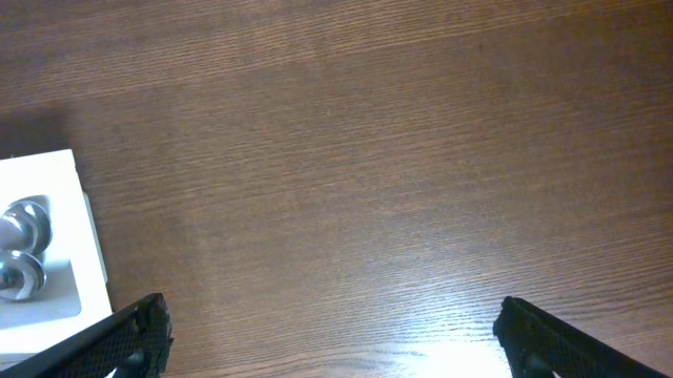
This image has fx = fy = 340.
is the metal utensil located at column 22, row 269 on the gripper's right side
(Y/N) N
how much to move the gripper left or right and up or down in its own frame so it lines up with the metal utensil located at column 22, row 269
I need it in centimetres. Go 22.9 centimetres to the left and 8.6 centimetres down.
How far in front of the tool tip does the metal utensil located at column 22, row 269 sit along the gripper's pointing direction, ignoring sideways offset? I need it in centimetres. 12.7 centimetres or so.
